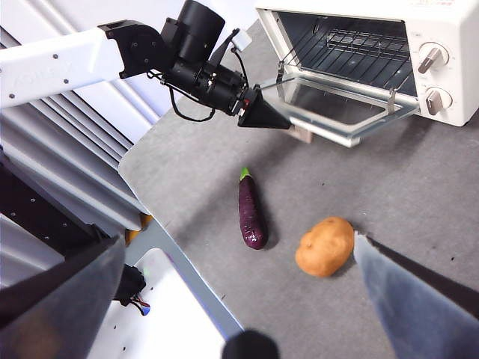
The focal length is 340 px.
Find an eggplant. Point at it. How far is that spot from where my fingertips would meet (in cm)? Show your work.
Where the fingertips would meet: at (245, 243), depth ≈ 13.4 cm
Eggplant: at (251, 213), depth ≈ 56.4 cm
Ahead = object depth − fingertip depth = 56.4 − 13.4 = 43.0 cm
Right of the fingertips ≈ 0.9 cm
Down from the fingertips ≈ 3.3 cm
Distance = √(ahead² + right² + down²) = √(43.0² + 0.9² + 3.3²) = 43.1 cm
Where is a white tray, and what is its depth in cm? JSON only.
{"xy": [176, 318], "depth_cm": 55.9}
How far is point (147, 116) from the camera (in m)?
1.578
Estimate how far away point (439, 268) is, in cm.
41.8
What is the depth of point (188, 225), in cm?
66.4
